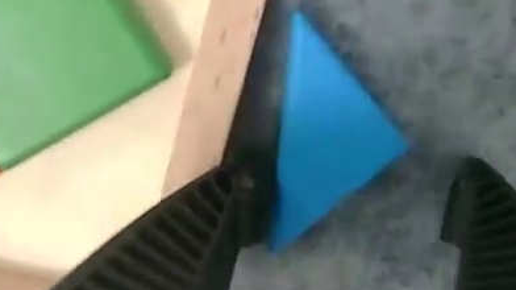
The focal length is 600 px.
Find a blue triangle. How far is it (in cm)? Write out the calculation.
Position in the image: (328, 120)
Edges: (281, 130), (407, 143)
Size in pixels = sqrt((407 - 281)**2 + (143 - 130)**2) = 127 px
True size ~ 2.4 cm
Distance = focal length * true size / size in pixels = 600 * 2.4 / 127 = 11.3 cm
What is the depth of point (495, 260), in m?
0.093
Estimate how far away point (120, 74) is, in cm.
10.5
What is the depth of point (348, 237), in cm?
12.3
